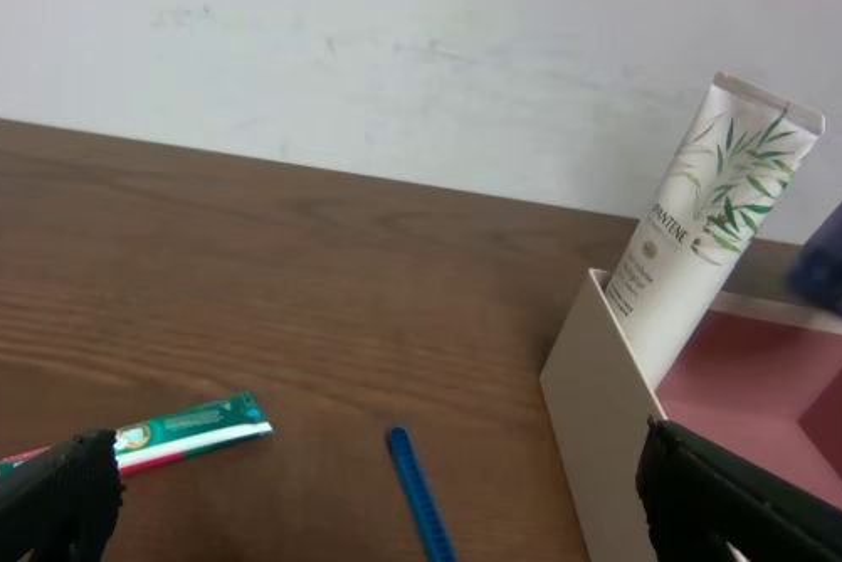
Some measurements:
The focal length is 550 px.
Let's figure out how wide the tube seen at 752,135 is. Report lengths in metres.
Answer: 0.045 metres
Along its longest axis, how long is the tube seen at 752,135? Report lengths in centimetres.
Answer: 12.7 centimetres
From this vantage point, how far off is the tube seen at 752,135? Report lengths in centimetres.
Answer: 23.4 centimetres
